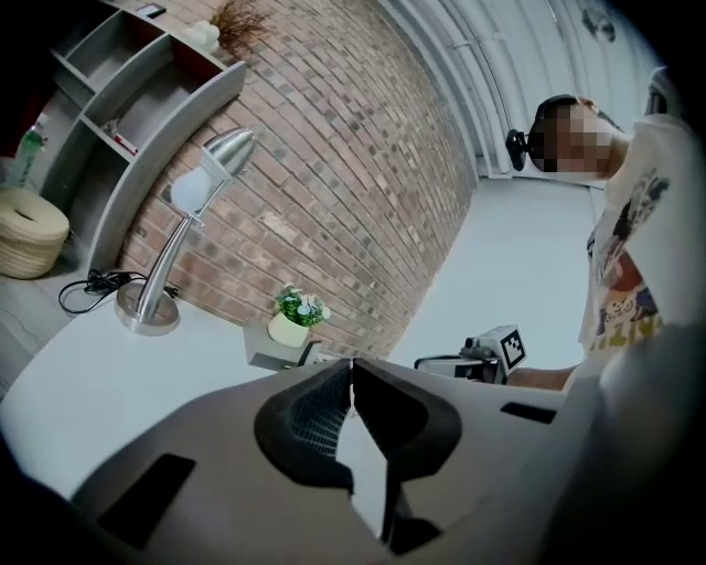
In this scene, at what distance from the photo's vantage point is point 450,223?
1.069m

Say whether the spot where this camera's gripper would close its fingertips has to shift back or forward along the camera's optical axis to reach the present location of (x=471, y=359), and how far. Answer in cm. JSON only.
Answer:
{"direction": "forward", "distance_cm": 12.0}

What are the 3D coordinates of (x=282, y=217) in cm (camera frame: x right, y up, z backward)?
(-21.2, 19.5, -47.8)

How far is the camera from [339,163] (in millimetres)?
519

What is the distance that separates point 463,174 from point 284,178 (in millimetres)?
1349

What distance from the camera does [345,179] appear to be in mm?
552

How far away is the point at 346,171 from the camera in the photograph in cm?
54.4

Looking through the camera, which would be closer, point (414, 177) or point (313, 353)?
point (313, 353)

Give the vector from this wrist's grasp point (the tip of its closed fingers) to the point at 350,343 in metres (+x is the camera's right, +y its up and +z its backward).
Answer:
(-0.014, -0.272, -0.714)

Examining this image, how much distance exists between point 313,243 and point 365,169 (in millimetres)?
360

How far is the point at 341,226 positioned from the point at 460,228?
1125mm

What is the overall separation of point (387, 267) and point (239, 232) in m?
0.641

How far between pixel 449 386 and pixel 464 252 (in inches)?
52.15

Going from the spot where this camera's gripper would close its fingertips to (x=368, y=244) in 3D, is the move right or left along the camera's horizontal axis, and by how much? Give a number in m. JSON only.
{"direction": "right", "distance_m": 0.067}

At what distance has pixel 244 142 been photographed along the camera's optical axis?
14.9cm

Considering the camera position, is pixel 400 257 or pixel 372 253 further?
pixel 400 257

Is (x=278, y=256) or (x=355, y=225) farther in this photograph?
(x=355, y=225)

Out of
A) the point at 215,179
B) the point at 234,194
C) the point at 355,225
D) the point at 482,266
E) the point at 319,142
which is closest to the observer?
the point at 215,179

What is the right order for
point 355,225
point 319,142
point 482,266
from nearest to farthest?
point 319,142 → point 355,225 → point 482,266

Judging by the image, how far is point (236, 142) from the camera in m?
0.142

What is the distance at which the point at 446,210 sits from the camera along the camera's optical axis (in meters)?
0.990

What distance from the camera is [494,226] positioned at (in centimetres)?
100.9

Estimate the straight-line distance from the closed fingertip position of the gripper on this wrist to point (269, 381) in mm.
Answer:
62

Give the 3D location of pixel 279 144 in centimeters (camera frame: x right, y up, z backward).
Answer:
(-21.5, 41.1, -39.4)

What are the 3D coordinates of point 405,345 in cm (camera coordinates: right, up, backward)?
(36.4, -44.3, -105.5)

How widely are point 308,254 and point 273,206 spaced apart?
0.193m

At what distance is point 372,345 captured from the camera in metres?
0.941
